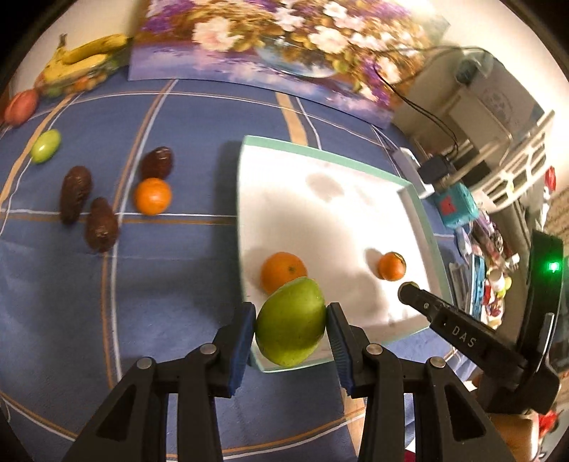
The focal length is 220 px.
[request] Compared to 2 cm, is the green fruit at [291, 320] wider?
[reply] Yes.
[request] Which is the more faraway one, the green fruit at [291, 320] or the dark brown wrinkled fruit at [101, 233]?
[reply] The dark brown wrinkled fruit.
